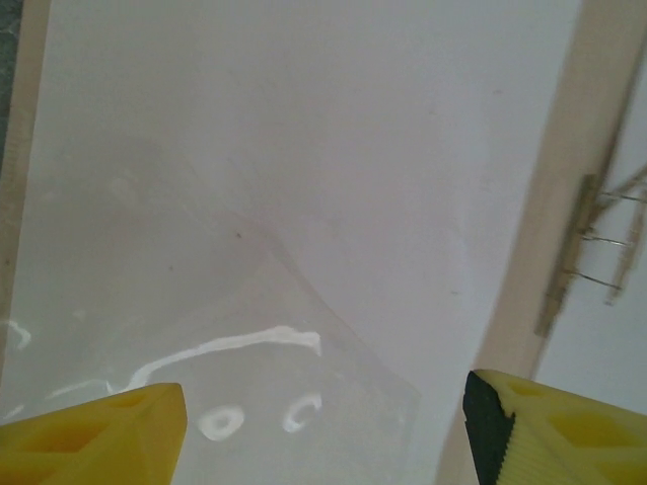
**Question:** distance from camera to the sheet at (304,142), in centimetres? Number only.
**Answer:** 15.4

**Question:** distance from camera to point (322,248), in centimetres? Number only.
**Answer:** 16.7

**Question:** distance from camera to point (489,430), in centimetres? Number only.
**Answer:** 8.0

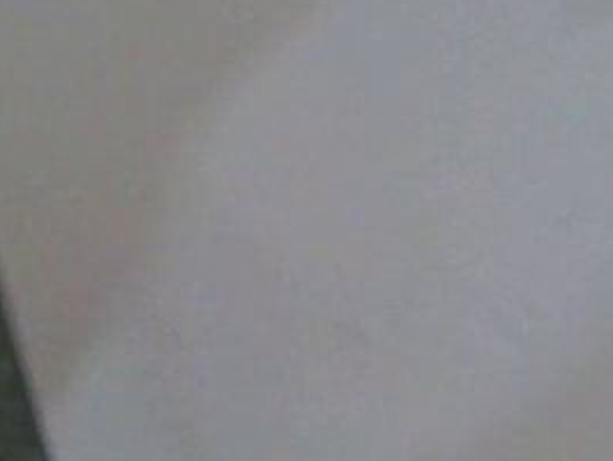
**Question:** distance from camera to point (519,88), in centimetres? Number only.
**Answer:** 16.6

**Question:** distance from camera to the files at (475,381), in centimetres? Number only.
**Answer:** 16.3

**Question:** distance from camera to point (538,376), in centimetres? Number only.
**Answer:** 16.7

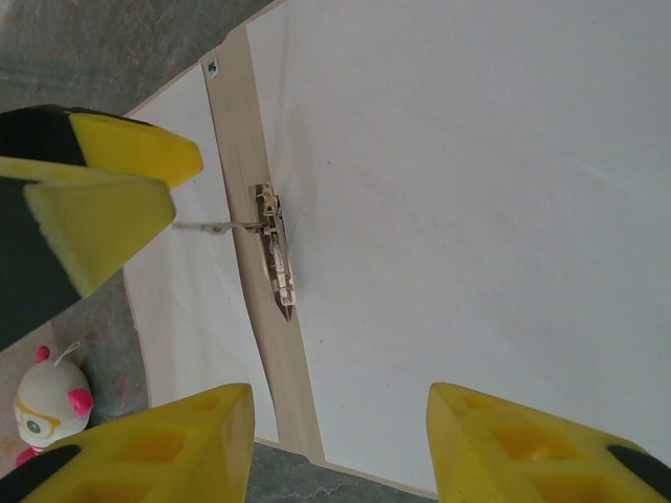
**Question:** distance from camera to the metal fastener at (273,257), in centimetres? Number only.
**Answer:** 28.6

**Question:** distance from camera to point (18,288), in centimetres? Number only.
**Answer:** 11.5

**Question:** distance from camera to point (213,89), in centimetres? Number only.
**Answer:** 30.4

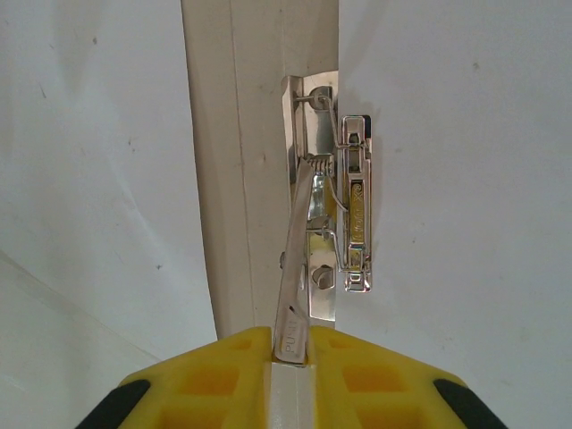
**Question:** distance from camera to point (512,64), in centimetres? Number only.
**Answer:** 11.6

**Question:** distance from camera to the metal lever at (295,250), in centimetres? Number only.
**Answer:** 10.8

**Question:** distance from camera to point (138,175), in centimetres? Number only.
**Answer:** 15.5

